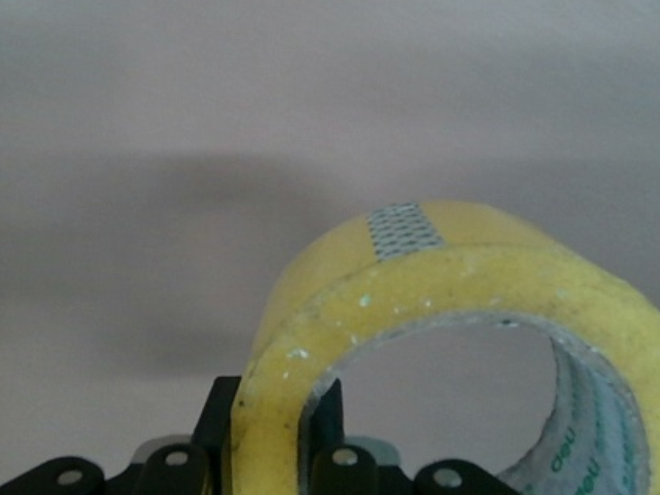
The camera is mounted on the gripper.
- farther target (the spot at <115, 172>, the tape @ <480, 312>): spot at <115, 172>
